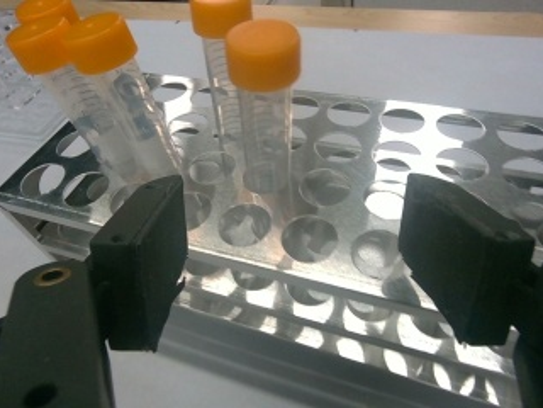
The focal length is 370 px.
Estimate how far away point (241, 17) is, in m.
0.12
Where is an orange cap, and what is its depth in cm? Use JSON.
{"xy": [262, 39], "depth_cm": 9.8}
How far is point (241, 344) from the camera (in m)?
0.18
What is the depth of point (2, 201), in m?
0.15
